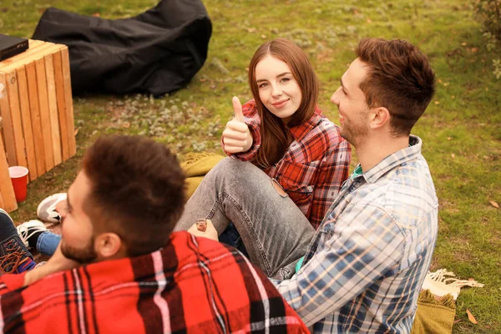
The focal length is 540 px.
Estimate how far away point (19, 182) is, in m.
4.188
